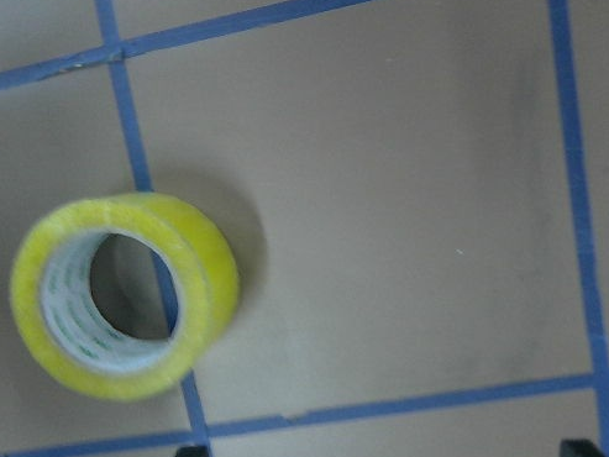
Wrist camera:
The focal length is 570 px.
**Question:** I want to know how far the spot at pixel 68,303 is from the spot at pixel 309,192. Measure in m. Reply in plain English.
**Answer:** The straight-line distance between the spot at pixel 68,303 and the spot at pixel 309,192 is 0.152 m.

**Question:** Of the two, the spot at pixel 189,353 and the spot at pixel 57,390, which is closest to the camera? Reply in plain English.
**Answer:** Between the spot at pixel 189,353 and the spot at pixel 57,390, the one more in the foreground is the spot at pixel 189,353.

**Question:** how far away is the spot at pixel 337,158 from the camera in this shot
Measure in m. Reply in plain English.
**Answer:** The estimated depth of the spot at pixel 337,158 from the camera is 0.322 m.

**Question:** distance camera the spot at pixel 179,394
Measure in m. Reply in plain English.
**Answer:** The z-distance from the camera to the spot at pixel 179,394 is 0.359 m.

**Question:** Camera-to-spot at pixel 309,192 range? Measure in m. Reply in plain English.
**Answer:** The spot at pixel 309,192 sits 0.328 m from the camera.

**Question:** Give me the range from the camera to the spot at pixel 68,303. Measure in m. Reply in plain English.
**Answer:** The image puts the spot at pixel 68,303 at a depth of 0.335 m.

